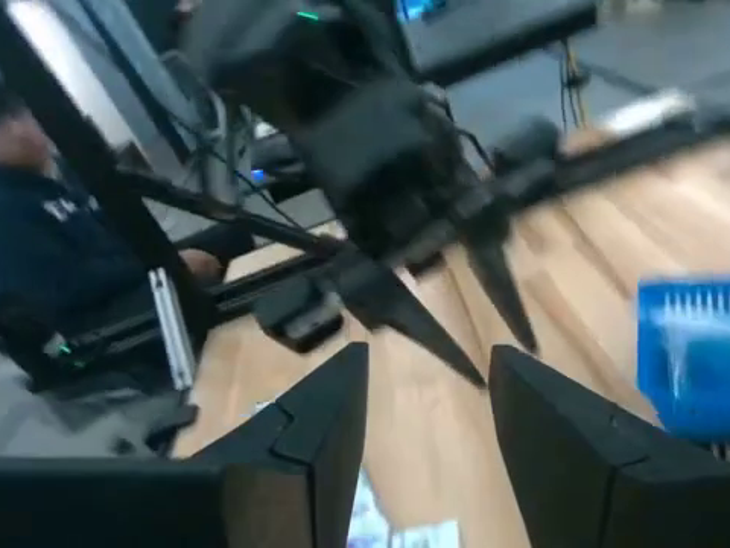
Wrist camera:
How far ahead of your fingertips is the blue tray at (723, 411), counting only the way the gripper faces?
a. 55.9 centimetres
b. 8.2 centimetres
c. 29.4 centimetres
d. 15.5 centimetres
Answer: d
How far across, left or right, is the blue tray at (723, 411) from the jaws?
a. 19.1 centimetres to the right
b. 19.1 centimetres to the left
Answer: a
